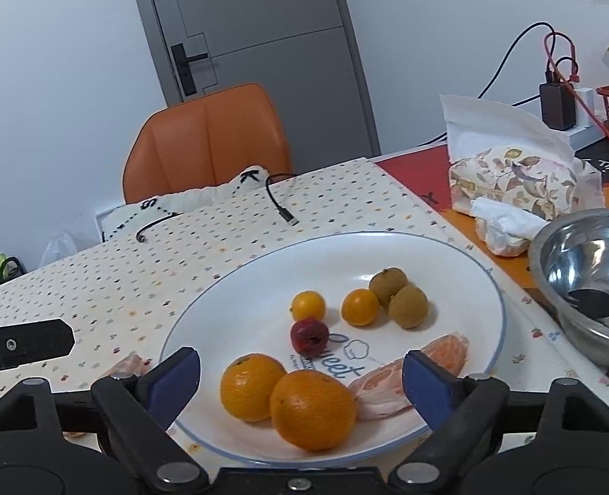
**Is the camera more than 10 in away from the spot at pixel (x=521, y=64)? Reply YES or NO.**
YES

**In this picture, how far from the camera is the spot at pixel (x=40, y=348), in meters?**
Approximately 0.159 m.

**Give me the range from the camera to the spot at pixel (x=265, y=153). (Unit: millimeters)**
It's about 920 mm away.

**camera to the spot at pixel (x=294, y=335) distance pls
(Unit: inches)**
Maybe 9.9 in.

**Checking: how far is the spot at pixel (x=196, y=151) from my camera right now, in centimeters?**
Estimated at 102.7 cm.

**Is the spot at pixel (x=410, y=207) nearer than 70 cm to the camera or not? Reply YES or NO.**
YES

